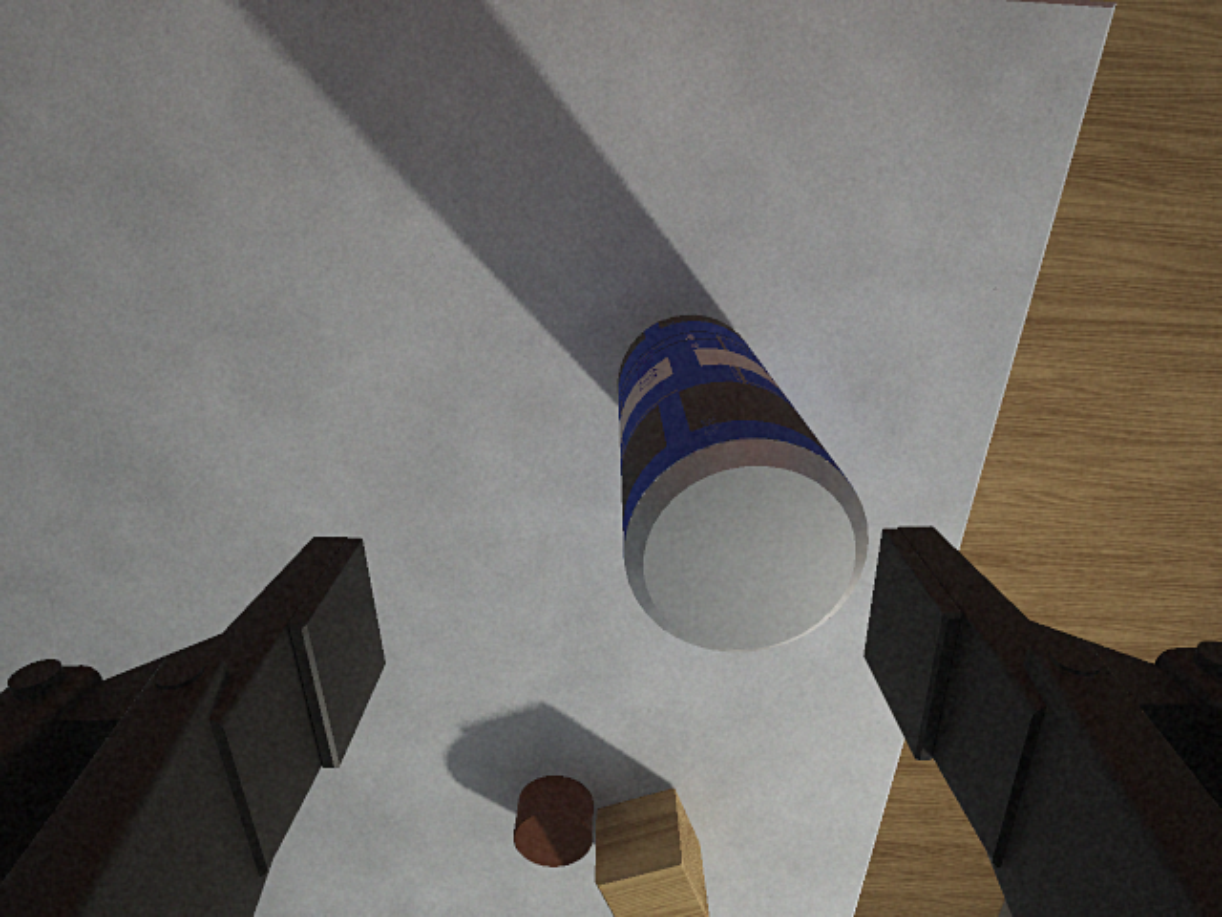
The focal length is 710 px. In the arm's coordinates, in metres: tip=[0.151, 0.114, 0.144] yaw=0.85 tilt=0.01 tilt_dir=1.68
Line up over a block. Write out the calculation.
Block: pixel (650, 858)
Spot straight below the gripper: (615, 338)
Gap right in the image ≈ 0.012 m
Gap up in the image ≈ -0.233 m
Image right, in the arm's axes = (cos(yaw), sin(yaw)) = (cos(0.85), sin(0.85)) = (0.660, 0.751)
Image up, in the arm's axes = (-sin(yaw), cos(yaw)) = (-0.751, 0.660)
Move = gap right · image right + gap up · image up = 0.012 · (0.660, 0.751) + (-0.233) · (-0.751, 0.660) = (0.183, -0.145) m
Target = tip + move = (0.151, 0.114) + (0.183, -0.145) = (0.334, -0.031) m
Distance to move = √(0.183² + (-0.145)²) = 0.233 m
Lined up before the move (within 0.02 m)? 0.233 ≥ 0.02, so no
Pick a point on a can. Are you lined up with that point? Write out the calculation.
Can: pixel (728, 495)
Spot straight below the gripper: (615, 338)
Gap right in the image ≈ 0.022 m
Gap up in the image ≈ -0.001 m
Image right, in the arm's axes = (cos(yaw), sin(yaw)) = (cos(0.85), sin(0.85)) = (0.660, 0.751)
Image up, in the arm's axes = (-sin(yaw), cos(yaw)) = (-0.751, 0.660)
Move = gap right · image right + gap up · image up = 0.022 · (0.660, 0.751) + (-0.001) · (-0.751, 0.660) = (0.015, 0.016) m
Target = tip + move = (0.151, 0.114) + (0.015, 0.016) = (0.166, 0.130) m
Distance to move = √(0.015² + 0.016²) = 0.022 m
Lined up (within 0.02 m)? 0.022 ≥ 0.02, so no
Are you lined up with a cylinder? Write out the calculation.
Cylinder: pixel (554, 822)
Spot straight below the gripper: (615, 338)
Gap right in the image ≈ -0.033 m
Gap up in the image ≈ -0.226 m
Image right, in the arm's axes = (cos(yaw), sin(yaw)) = (cos(0.85), sin(0.85)) = (0.660, 0.751)
Image up, in the arm's axes = (-sin(yaw), cos(yaw)) = (-0.751, 0.660)
Move = gap right · image right + gap up · image up = -0.033 · (0.660, 0.751) + (-0.226) · (-0.751, 0.660) = (0.148, -0.174) m
Target = tip + move = (0.151, 0.114) + (0.148, -0.174) = (0.299, -0.060) m
Distance to move = √(0.148² + (-0.174)²) = 0.228 m
Lined up (within 0.02 m)? 0.228 ≥ 0.02, so no
